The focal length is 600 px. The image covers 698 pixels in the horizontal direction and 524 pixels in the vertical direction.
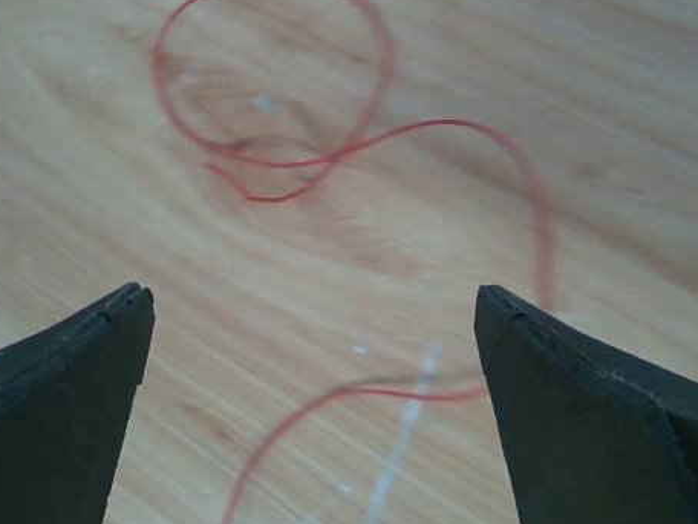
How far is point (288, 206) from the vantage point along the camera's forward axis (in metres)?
0.250

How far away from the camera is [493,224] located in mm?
236

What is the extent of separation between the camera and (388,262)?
0.241 metres

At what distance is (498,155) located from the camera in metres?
0.239

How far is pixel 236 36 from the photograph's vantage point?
0.262 m

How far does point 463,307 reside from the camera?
0.772 feet

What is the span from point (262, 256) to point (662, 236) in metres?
0.155

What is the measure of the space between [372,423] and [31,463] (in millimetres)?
162

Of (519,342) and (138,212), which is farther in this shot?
(138,212)

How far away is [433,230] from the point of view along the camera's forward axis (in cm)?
24.0

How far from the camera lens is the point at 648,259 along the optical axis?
226 mm

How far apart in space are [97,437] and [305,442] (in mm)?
135

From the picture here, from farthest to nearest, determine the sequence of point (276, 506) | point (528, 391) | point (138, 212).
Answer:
1. point (138, 212)
2. point (276, 506)
3. point (528, 391)

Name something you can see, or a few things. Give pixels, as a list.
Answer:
- red wire [274,71]

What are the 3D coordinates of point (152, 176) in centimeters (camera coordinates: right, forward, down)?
(-8.9, 26.2, -3.8)

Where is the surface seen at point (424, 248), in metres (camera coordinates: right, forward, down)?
(0.030, 0.239, -0.005)

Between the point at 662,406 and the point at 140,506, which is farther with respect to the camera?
the point at 140,506

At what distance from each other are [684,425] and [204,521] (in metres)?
0.215
